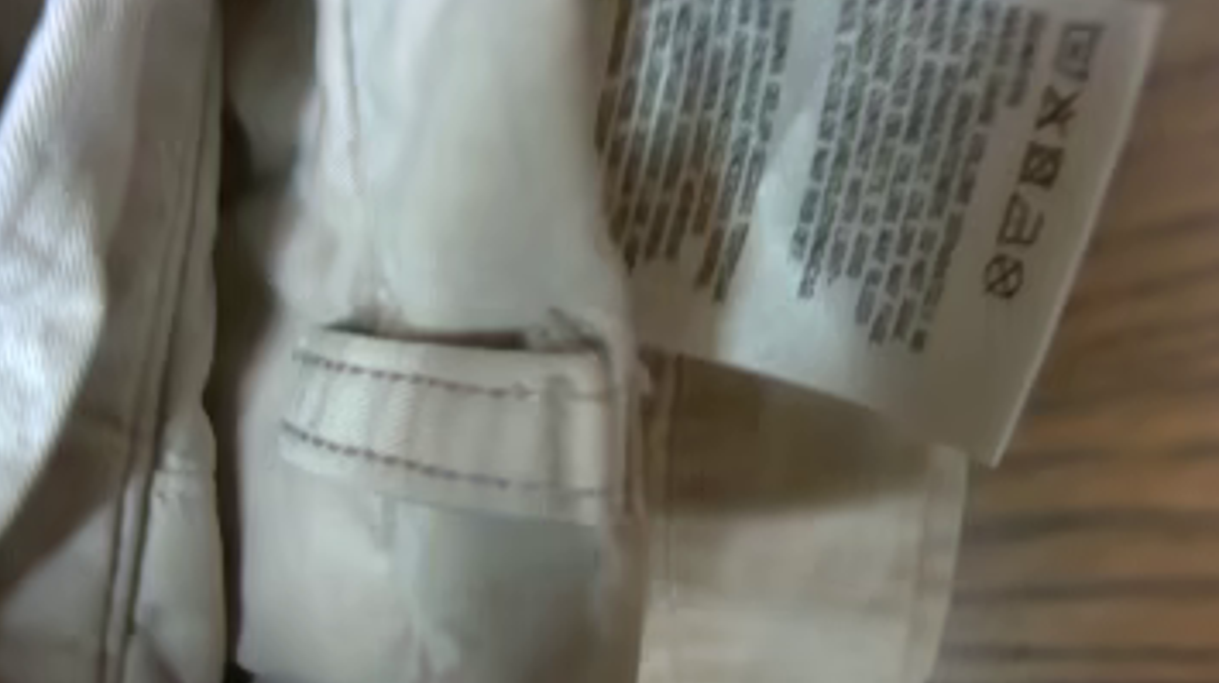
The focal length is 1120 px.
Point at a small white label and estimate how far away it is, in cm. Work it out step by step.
Pixel: (863, 90)
Edges: (600, 115), (1086, 237)
Size in the image = √((1086 - 600)² + (237 - 115)²) = 501 px
Actual size ≈ 5.7 cm
Distance from the camera = focal length · actual size / size in the image = 1120 · 5.7 / 501 = 12.7 cm
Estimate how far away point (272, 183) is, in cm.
13.7
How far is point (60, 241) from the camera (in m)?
0.116
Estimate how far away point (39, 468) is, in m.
0.125
